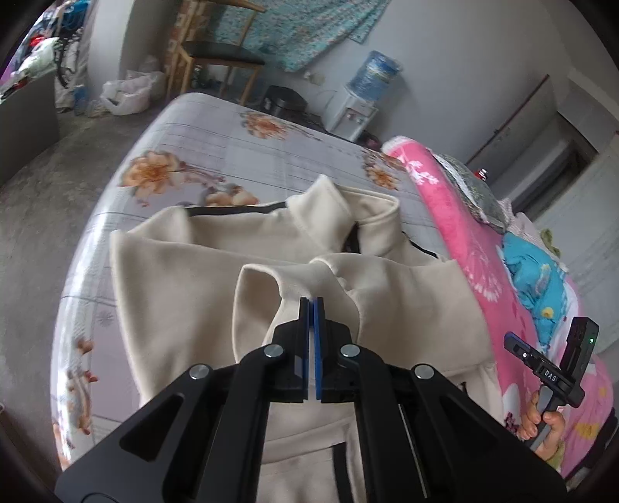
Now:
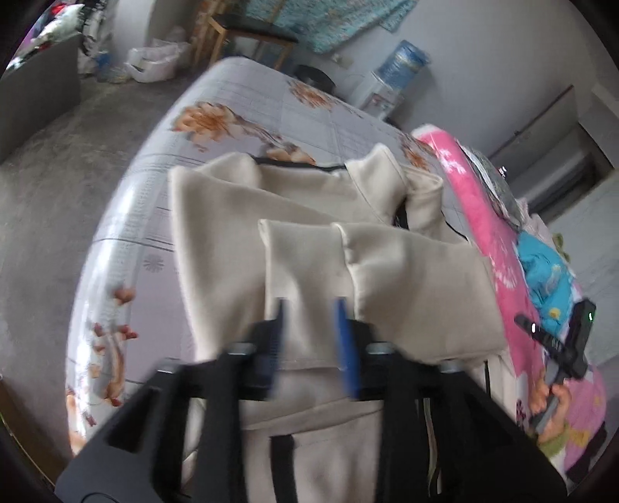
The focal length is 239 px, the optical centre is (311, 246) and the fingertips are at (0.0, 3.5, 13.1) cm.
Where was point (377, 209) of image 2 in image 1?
[321, 244]
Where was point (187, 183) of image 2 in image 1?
[122, 247]
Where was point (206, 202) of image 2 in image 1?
[140, 263]
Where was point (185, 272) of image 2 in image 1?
[126, 329]
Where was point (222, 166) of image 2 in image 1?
[155, 225]
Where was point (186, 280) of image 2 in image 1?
[127, 335]
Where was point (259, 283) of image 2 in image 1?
[189, 335]
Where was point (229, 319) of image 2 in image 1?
[162, 369]
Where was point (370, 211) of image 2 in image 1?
[314, 247]
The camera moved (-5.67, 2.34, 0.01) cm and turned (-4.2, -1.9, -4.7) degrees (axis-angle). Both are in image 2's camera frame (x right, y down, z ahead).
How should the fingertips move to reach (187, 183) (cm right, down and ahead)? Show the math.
In image 1: (122, 247)
Lens distortion: too large to triangulate
Estimated depth: about 15.5 cm
Right of the camera: about -9.2 cm
Down from the camera: about -4.6 cm
Offset = (right, down, depth) - fingertips = (-9.2, -4.6, 15.5) - (0.0, 3.5, 13.1) = (-9.2, -8.1, 2.4) cm
Between the fingers? no
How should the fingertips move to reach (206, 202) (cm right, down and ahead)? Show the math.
In image 1: (140, 263)
Lens distortion: too large to triangulate
Estimated depth: about 16.1 cm
Right of the camera: about -7.7 cm
Down from the camera: about -3.2 cm
Offset = (right, down, depth) - fingertips = (-7.7, -3.2, 16.1) - (0.0, 3.5, 13.1) = (-7.7, -6.7, 3.0) cm
Between the fingers? no
